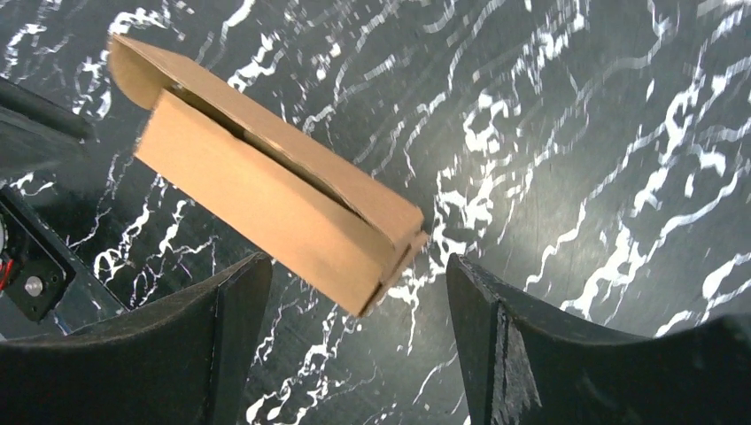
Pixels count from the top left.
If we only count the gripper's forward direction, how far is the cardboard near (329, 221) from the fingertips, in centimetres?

5.1

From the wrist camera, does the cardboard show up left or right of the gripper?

left

